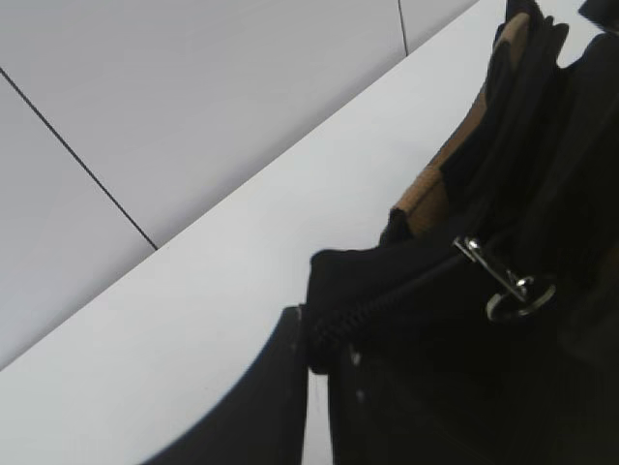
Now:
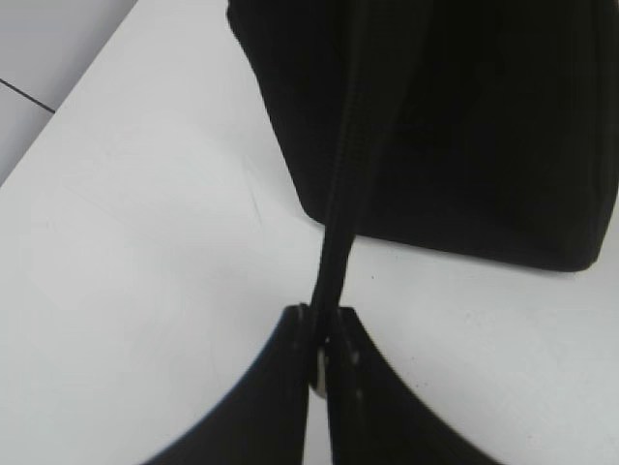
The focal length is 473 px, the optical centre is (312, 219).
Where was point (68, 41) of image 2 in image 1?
[182, 192]
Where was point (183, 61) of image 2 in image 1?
[274, 236]
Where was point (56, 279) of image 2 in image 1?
[106, 402]
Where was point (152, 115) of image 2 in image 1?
[236, 274]
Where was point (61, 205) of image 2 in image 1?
[132, 332]
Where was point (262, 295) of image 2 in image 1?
out of view
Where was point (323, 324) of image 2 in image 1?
on the gripper
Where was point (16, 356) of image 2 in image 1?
out of view
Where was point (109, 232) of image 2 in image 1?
[169, 371]
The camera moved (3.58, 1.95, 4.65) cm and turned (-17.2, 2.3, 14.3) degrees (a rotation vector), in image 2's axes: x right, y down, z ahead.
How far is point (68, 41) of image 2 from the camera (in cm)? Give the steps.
Match in image 1: (182, 192)
Lens distortion: small
Corrected for the turn = (182, 192) rotated by (17.2, -2.3, -14.3) degrees = (132, 82)
Disparity in x = 132 - 68 = 64 px
Pixels from centre = 132 - 312 = -180 px
Depth = (focal length · move right - pixels from centre · move ahead) / disparity = (473 · 3.58 - (-180) · 4.65) / 64 = (1693.34 - (-837)) / 64 = 2530.34 / 64 = 39.5 cm
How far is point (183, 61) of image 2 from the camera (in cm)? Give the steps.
Match in image 1: (274, 236)
Lens distortion: small
Corrected for the turn = (274, 236) rotated by (17.2, -2.3, -14.3) degrees = (241, 104)
Disparity in x = 241 - 183 = 58 px
Pixels from centre = 241 - 312 = -71 px
Depth = (focal length · move right - pixels from centre · move ahead) / disparity = (473 · 3.58 - (-71) · 4.65) / 58 = (1693.34 - (-330.15)) / 58 = 2023.49 / 58 = 34.9 cm
